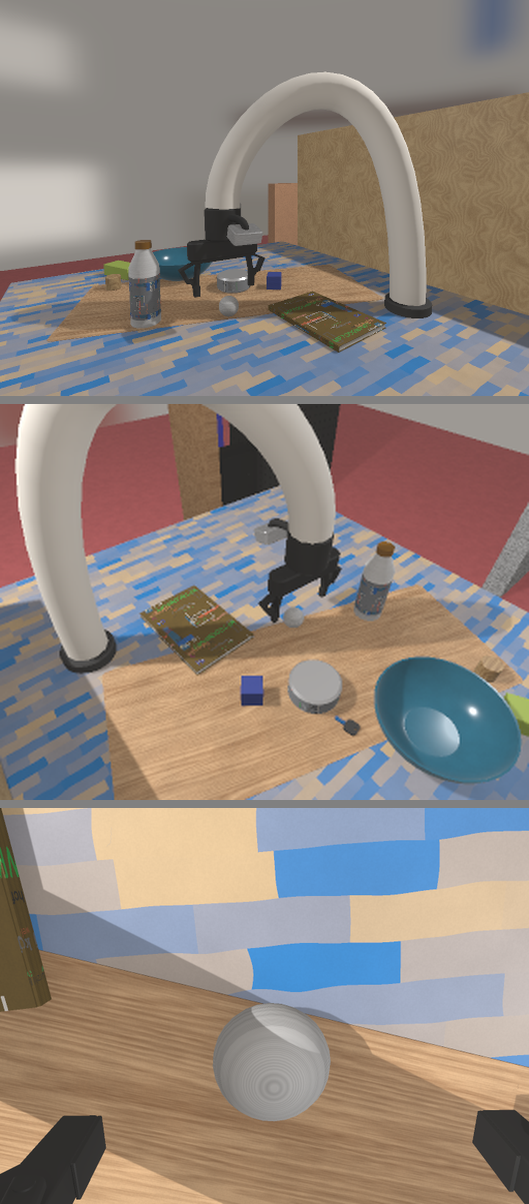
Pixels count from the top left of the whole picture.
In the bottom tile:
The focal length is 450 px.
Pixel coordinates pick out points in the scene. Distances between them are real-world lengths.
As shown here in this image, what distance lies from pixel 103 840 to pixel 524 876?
0.146m

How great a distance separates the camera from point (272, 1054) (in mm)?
136

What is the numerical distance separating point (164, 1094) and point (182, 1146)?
0.081 feet

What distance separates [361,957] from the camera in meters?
0.166

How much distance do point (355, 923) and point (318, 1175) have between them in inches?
4.20

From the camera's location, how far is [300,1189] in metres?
0.194

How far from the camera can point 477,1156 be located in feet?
0.629

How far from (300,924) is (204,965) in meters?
0.038

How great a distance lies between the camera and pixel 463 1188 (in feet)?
0.644

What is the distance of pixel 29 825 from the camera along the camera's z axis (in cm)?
15.1

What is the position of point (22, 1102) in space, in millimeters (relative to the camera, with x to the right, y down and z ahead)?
(-96, 38, 179)

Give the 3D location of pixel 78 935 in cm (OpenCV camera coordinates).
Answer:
(-6.6, -2.5, 16.2)

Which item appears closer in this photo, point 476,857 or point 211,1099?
point 476,857

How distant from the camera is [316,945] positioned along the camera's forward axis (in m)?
0.165

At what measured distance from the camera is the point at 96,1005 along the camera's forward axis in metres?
0.169

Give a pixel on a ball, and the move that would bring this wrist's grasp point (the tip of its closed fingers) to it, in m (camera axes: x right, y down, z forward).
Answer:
[271,1062], offset (-0.005, -0.018, 0.007)
